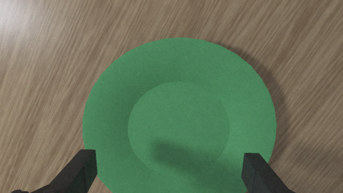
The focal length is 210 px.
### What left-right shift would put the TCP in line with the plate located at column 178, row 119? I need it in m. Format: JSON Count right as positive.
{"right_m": 0.007}

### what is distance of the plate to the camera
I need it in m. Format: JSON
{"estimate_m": 0.183}

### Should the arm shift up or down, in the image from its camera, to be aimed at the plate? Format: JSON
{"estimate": "up"}

